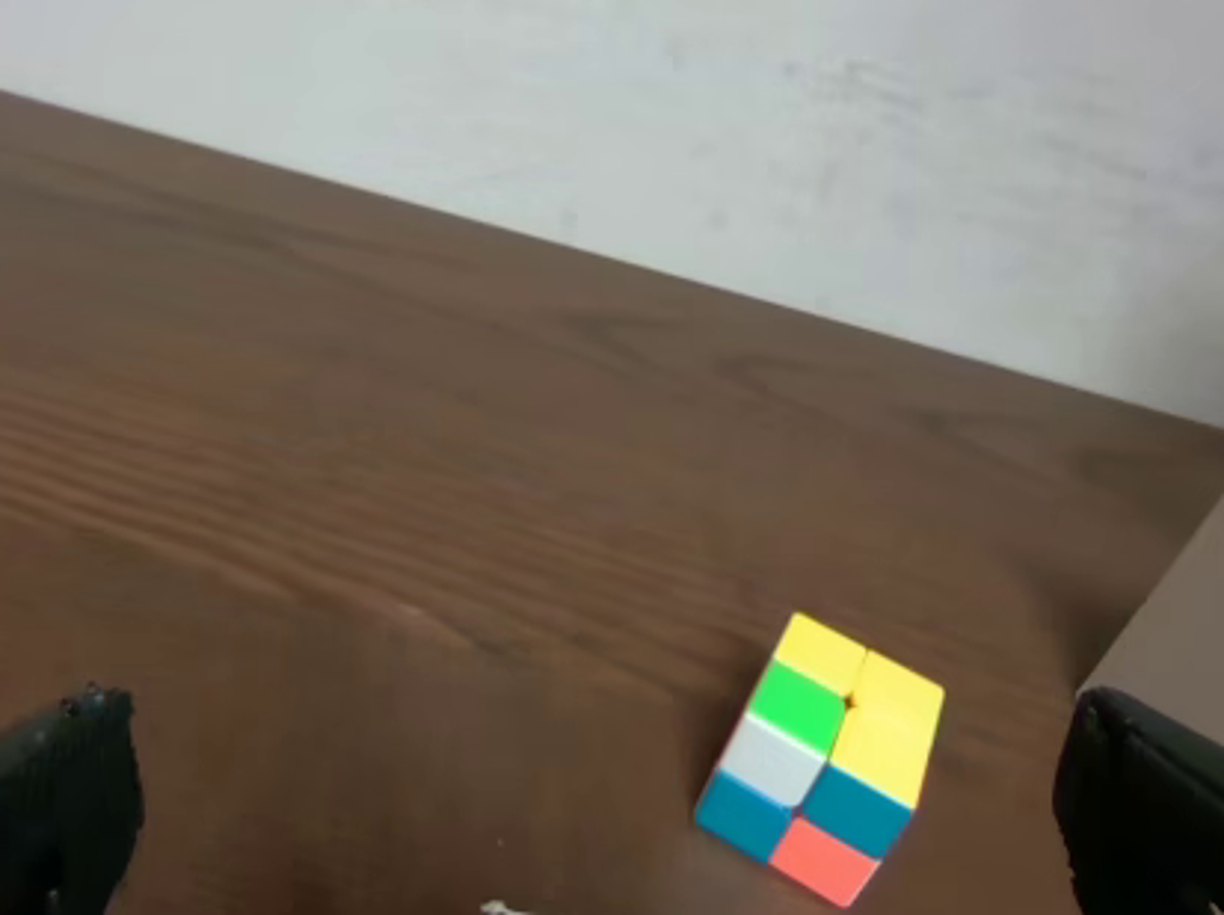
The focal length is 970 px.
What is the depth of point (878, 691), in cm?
27.9
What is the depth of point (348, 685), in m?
0.30
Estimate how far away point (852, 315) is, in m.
0.62
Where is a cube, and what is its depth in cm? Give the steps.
Position in the image: (810, 795)
Edges: (774, 865), (881, 658)
Span in pixels = √((881 - 774)² + (865 - 658)²) = 233 px
True span ≈ 6.7 cm
Depth = focal length × true span / span in pixels = 970 × 6.7 / 233 = 27.9 cm
